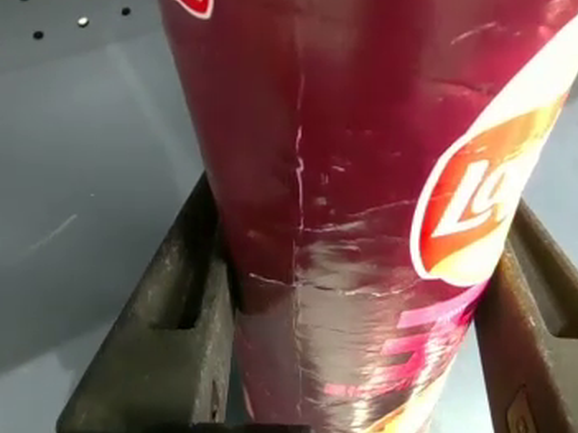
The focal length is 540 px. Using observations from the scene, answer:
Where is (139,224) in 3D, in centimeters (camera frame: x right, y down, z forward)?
(-6.7, 0.4, 24.5)

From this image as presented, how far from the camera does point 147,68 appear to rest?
293mm

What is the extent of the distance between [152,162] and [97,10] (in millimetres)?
103

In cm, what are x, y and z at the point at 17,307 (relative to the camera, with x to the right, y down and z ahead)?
(-10.8, 3.6, 22.0)

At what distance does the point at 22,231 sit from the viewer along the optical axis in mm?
236

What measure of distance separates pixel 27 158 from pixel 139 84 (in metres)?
0.069

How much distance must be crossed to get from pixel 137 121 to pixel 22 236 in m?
0.079

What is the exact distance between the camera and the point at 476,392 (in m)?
0.219

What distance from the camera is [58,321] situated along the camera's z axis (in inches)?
8.61

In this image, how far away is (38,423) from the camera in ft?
0.654

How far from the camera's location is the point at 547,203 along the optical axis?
259mm

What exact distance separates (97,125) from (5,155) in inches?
1.73

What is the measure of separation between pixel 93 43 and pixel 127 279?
0.145 m

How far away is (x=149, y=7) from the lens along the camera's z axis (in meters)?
0.312

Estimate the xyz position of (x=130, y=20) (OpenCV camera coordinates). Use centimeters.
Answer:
(-9.1, -11.4, 31.0)

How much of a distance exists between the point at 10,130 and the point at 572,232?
274 mm

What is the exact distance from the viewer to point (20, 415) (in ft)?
0.655

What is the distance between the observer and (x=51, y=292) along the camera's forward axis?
224mm
